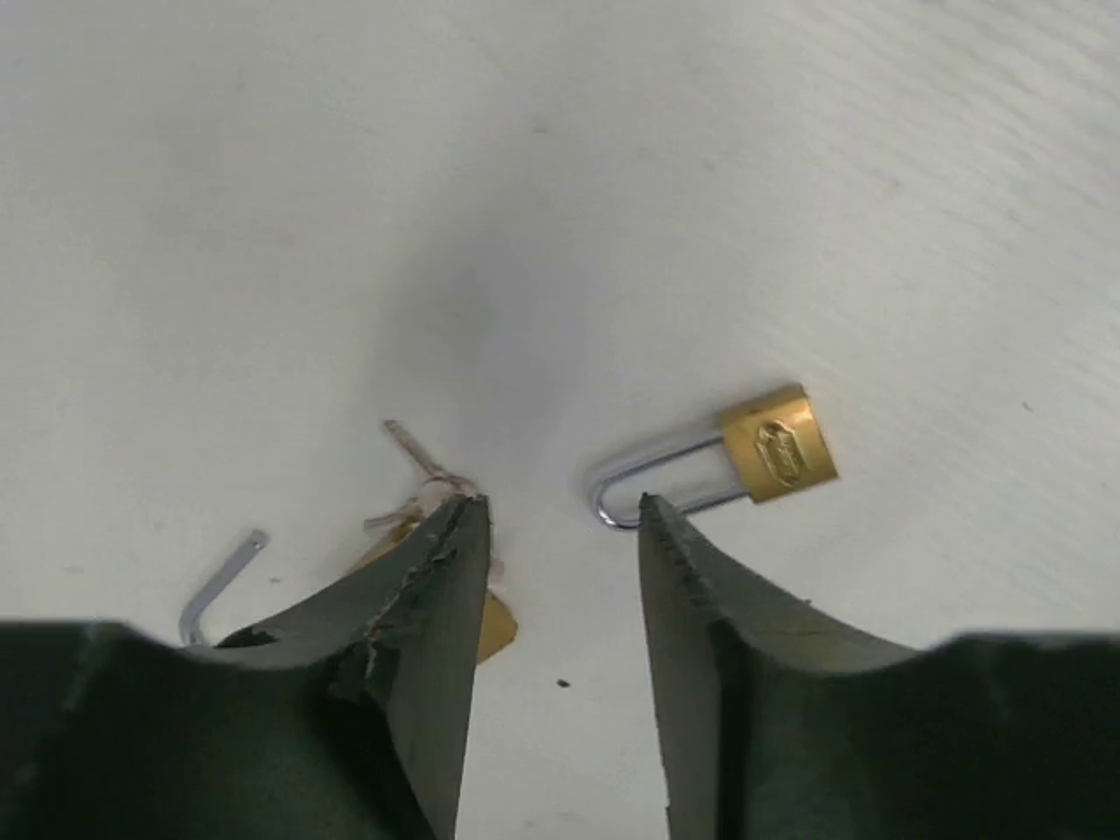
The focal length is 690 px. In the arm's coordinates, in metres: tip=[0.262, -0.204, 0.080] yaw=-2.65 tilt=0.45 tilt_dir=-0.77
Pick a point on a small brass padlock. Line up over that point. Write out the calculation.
Small brass padlock: pixel (772, 436)
Where the gripper would land: (596, 393)
Error right in the image ≈ 0.051 m
Error up in the image ≈ -0.006 m
Image right, in the arm's axes = (cos(yaw), sin(yaw)) = (cos(-2.65), sin(-2.65)) = (-0.882, -0.472)
Image up, in the arm's axes = (-sin(yaw), cos(yaw)) = (0.472, -0.882)
Move = error right × image right + error up × image up = 0.051 × (-0.882, -0.472) + (-0.006) × (0.472, -0.882) = (-0.048, -0.019) m
Goal = tip + move = (0.262, -0.204) + (-0.048, -0.019) = (0.214, -0.223) m
Length of the move = √((-0.048)² + (-0.019)²) = 0.052 m
Lined up to begin with (within 0.02 m)? 0.052 ≥ 0.02, so no
